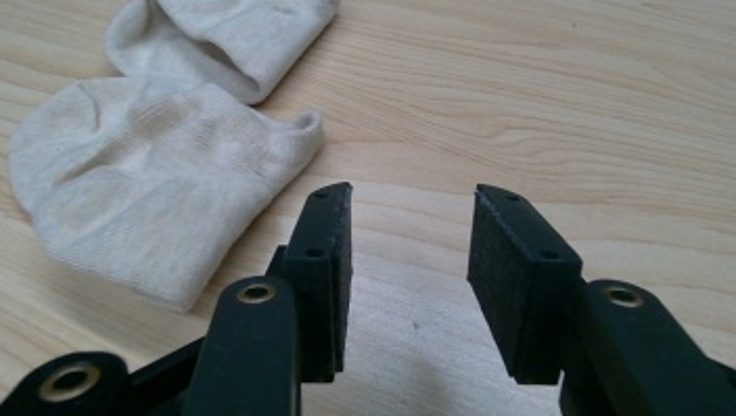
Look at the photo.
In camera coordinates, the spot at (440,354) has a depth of 13 centimetres.
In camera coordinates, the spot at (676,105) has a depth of 20 centimetres.
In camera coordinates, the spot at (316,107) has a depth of 19 centimetres.
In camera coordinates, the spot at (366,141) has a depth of 18 centimetres.
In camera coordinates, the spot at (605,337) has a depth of 6 centimetres.
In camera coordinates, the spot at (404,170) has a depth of 17 centimetres.
